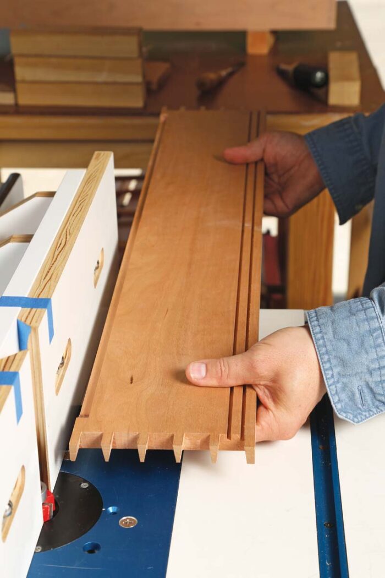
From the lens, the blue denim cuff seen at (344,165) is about 53.7 inches away.
